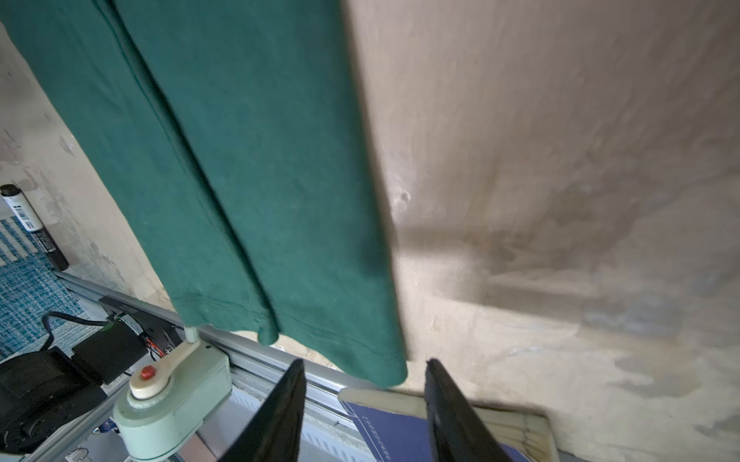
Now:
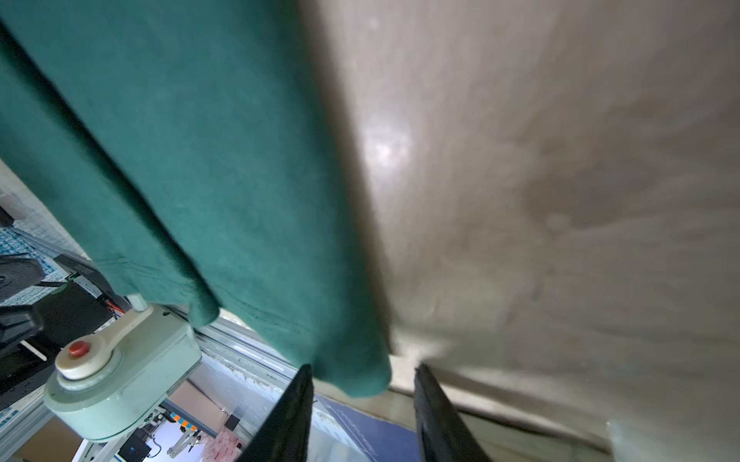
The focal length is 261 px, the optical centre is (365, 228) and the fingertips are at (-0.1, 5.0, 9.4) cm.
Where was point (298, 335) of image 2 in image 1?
[345, 345]
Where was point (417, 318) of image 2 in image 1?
[424, 329]
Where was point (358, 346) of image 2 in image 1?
[388, 347]
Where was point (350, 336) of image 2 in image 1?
[382, 343]
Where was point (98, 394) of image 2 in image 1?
[156, 414]
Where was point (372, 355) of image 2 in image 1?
[396, 353]
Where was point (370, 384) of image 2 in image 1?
[393, 376]
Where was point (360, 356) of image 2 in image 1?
[389, 354]
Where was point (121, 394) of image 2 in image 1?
[174, 415]
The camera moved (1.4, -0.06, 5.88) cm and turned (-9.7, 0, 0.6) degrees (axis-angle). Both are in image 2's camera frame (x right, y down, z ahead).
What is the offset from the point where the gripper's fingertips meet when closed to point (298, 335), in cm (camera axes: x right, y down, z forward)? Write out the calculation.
Same point in image 1: (345, 345)
Lens distortion: small
Without the rotation = (345, 345) rotated by (9.7, 0, -0.6) degrees = (347, 295)
Parallax in x = 347 - 298 = 49 px
Pixels from centre = 347 - 365 = -18 px
Depth = (focal length × move right - pixels from centre × move ahead) / parallax = (261 × 1.4 - (-18) × 5.88) / 49 = (365.4 - (-105.84)) / 49 = 471.24 / 49 = 9.6 cm
Right of the camera ≈ -2.5 cm
Down from the camera ≈ 3.7 cm
From the fingertips = (right, down, depth) - fingertips = (-2.5, 3.7, 9.6) - (-0.1, 5.0, 9.4) = (-2.4, -1.3, 0.2) cm
Would the fingertips close on that exact spot? maybe
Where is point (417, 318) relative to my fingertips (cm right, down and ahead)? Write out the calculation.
Same point in image 1: (424, 329)
Lens distortion: small, but non-square pixels can throw off triangulation
Estimated depth ≈ 7.8 cm
Right of the camera = (x - centre x) × depth / focal length = (417 - 365) × 7.8 / 261 = 1.6 cm
Down from the camera = (y - centre y) × depth / focal length = (318 - 228) × 7.8 / 261 = 2.7 cm
From the fingertips = (right, down, depth) - fingertips = (1.6, 2.7, 7.8) - (-0.1, 5.0, 9.4) = (1.7, -2.3, -1.6) cm
Would the fingertips close on that exact spot? no
